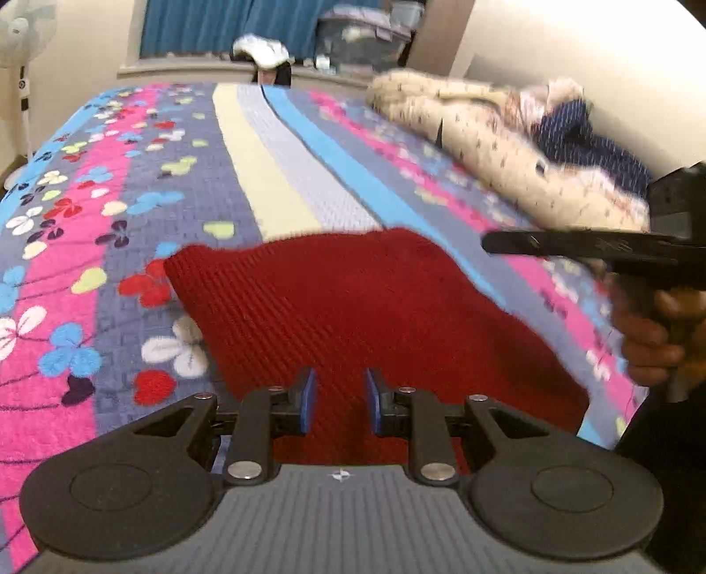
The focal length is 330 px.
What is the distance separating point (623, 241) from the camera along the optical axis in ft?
0.462

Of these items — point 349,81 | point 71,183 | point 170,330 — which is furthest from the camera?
point 349,81

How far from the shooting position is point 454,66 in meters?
1.955

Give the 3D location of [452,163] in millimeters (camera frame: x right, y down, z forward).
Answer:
(362, -438, 986)

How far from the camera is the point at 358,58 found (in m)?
1.802

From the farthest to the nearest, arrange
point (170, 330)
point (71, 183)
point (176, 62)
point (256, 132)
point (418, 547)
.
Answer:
point (176, 62) → point (256, 132) → point (71, 183) → point (170, 330) → point (418, 547)

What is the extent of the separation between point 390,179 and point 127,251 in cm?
53.6

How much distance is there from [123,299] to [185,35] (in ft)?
7.952

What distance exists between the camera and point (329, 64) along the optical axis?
6.067ft

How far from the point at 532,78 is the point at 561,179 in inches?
48.86

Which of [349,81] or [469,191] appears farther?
[349,81]

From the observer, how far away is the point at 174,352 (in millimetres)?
249

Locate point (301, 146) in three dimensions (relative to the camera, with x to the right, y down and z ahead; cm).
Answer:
(-9.8, -34.3, 70.0)

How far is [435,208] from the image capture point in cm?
61.9

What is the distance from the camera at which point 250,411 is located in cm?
8.4

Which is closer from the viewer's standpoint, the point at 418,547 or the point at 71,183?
the point at 418,547

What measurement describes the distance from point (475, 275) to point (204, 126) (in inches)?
27.58

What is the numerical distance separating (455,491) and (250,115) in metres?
0.994

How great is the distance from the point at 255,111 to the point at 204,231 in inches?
27.47

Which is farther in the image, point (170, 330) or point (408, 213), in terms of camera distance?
point (408, 213)

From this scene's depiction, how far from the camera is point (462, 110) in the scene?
1.001 metres

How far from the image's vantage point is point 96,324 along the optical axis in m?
0.238

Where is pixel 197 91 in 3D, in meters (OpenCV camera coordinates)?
(-0.545, -0.758, 0.963)
